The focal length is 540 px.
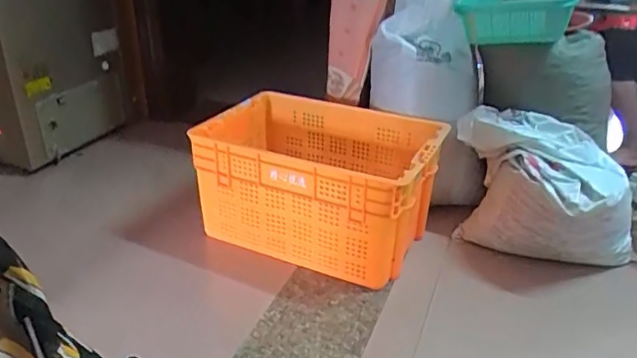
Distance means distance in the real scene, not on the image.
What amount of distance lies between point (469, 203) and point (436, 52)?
0.530m

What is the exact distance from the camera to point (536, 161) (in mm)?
1393

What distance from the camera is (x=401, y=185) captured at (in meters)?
1.182

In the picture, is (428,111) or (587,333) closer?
(587,333)

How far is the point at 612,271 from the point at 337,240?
0.752m

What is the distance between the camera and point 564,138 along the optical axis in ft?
4.951

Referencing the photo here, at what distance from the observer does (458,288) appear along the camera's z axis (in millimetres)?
1547

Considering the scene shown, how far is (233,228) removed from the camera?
4.792 ft

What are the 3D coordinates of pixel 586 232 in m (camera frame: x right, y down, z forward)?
(0.664, 0.133, 1.337)

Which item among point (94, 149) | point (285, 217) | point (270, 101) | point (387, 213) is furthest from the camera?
point (94, 149)

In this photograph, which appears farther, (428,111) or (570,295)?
(428,111)

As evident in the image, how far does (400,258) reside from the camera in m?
1.374

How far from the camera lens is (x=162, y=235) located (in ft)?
5.311

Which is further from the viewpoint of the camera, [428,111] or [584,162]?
[428,111]

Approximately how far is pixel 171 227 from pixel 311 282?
49.5cm

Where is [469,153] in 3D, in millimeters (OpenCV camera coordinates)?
(462, -77, 1655)

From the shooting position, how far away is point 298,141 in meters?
1.696

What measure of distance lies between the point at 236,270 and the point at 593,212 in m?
0.912

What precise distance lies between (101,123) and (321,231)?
3.297 ft

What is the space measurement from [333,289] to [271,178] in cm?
32.0

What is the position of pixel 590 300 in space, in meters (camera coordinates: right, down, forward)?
(0.693, 0.310, 1.374)

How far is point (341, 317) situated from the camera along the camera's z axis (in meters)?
1.264

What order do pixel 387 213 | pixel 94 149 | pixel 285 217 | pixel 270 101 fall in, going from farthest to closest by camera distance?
pixel 94 149
pixel 270 101
pixel 285 217
pixel 387 213
